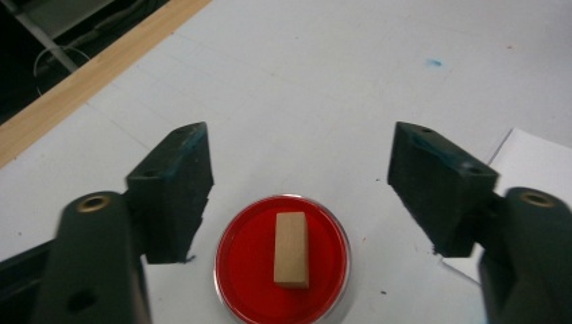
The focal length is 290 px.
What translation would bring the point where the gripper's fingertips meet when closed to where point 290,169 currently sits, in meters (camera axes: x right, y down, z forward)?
(-0.001, 0.010, 0.105)

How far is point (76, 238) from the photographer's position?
0.199 feet

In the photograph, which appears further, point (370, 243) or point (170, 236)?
point (370, 243)

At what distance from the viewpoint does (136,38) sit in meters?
0.36

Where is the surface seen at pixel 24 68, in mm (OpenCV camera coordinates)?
(-1120, -404, 1247)

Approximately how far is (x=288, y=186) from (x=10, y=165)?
0.862ft

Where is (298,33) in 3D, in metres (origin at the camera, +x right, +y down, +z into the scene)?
(0.013, -0.130, 0.293)

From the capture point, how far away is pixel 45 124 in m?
0.30

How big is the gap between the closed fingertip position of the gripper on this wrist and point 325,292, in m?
0.09

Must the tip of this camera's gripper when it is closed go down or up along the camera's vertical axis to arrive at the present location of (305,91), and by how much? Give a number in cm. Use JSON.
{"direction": "up", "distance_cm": 5.6}

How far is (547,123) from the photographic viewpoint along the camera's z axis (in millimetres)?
196

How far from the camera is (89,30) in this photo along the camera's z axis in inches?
53.26

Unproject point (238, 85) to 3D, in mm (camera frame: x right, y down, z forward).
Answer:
(-44, -70, 268)

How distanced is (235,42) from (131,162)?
158 mm

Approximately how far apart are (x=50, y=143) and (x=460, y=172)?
1.089 feet

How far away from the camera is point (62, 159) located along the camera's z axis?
0.26 m

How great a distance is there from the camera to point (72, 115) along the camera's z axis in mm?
289

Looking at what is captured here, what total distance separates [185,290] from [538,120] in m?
0.26

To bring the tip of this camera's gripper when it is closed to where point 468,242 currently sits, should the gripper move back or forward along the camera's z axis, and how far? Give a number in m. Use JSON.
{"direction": "back", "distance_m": 0.026}

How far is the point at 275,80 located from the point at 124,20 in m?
1.57

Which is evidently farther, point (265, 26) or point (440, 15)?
point (265, 26)

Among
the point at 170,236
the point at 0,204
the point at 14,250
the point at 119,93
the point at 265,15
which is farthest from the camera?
the point at 265,15

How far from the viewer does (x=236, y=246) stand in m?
0.18

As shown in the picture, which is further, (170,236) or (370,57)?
(370,57)

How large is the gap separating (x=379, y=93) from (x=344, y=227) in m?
0.12

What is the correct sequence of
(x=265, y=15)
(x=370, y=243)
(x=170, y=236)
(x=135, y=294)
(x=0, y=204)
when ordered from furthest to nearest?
1. (x=265, y=15)
2. (x=0, y=204)
3. (x=370, y=243)
4. (x=170, y=236)
5. (x=135, y=294)

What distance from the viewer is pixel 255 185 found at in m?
0.21
